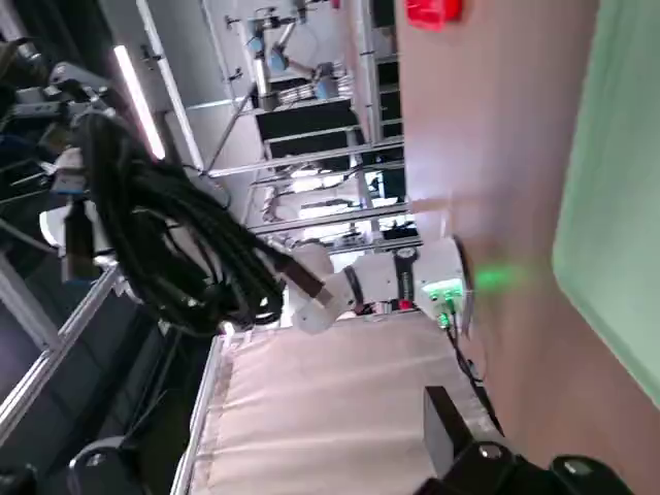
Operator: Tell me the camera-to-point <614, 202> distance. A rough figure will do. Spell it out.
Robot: thirty-six centimetres
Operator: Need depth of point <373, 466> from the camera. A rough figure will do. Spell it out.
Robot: one hundred thirty-five centimetres
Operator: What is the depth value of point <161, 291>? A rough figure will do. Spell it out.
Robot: thirty-five centimetres
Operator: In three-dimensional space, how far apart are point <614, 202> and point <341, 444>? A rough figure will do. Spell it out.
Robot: one hundred thirty-three centimetres
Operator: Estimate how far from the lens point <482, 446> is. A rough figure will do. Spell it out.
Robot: ten centimetres
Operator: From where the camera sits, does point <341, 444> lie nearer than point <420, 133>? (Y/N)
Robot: N
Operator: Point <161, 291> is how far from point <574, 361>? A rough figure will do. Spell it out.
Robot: forty-six centimetres
